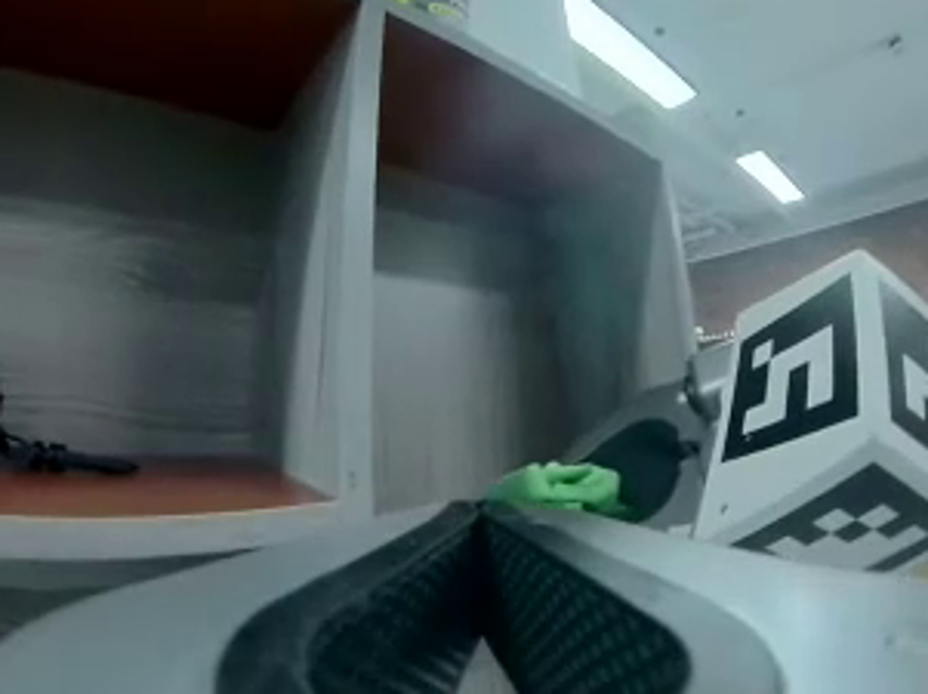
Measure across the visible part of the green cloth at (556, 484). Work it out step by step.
Actual size: about 5.5 cm
Edge pixels: (505, 481), (619, 489)
Apparent size = sqrt((619 - 505)^2 + (489 - 481)^2) = 114 px
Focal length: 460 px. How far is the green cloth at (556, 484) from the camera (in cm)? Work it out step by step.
Distance from the camera = focal length * actual size / apparent size = 460 * 5.5 / 114 = 22.2 cm
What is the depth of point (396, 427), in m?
0.30
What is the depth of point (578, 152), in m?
0.33
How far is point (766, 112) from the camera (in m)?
2.87
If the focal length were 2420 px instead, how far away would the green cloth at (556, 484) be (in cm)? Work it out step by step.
Distance from the camera = focal length * actual size / apparent size = 2420 * 5.5 / 114 = 116.8 cm
